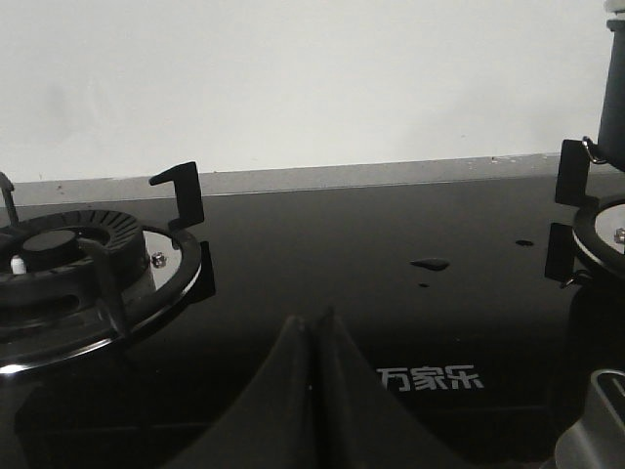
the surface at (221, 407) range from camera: 21.3 cm
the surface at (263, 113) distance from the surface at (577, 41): 34.7 cm
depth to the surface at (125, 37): 50.7 cm
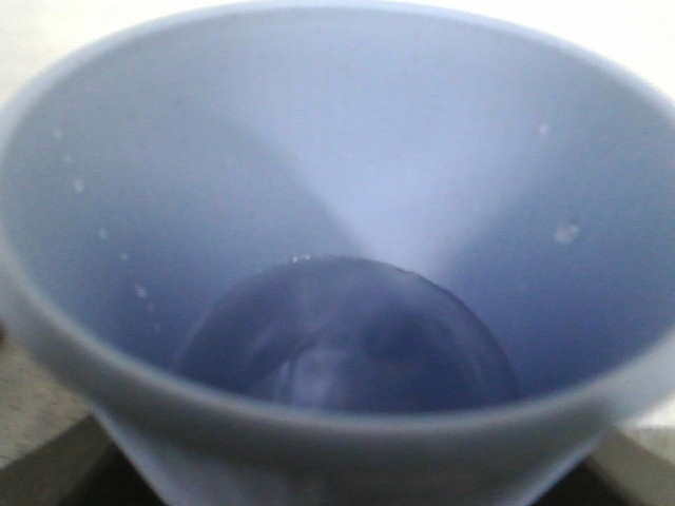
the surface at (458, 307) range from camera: 9.9 cm
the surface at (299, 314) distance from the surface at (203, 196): 3.0 cm
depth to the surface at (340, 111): 9.5 cm
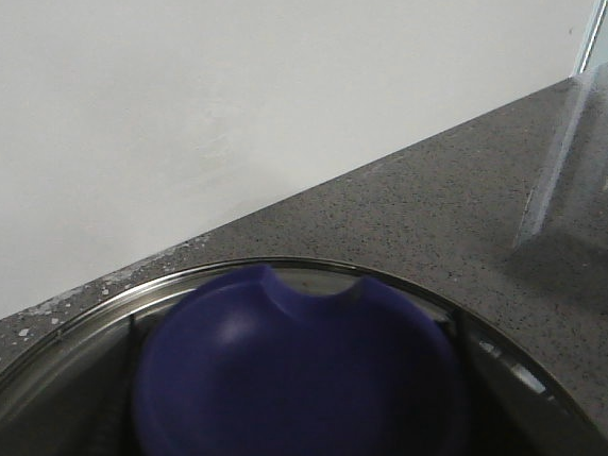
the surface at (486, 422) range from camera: 8.1 cm
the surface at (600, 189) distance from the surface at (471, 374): 45.5 cm
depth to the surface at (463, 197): 47.0 cm
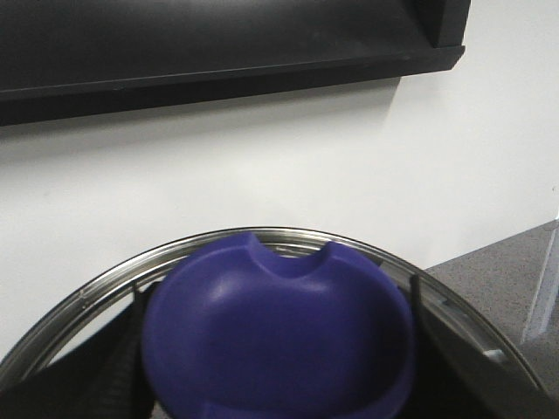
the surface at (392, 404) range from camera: 7.9 cm
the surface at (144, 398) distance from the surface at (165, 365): 1.2 cm
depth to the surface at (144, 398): 8.6 cm
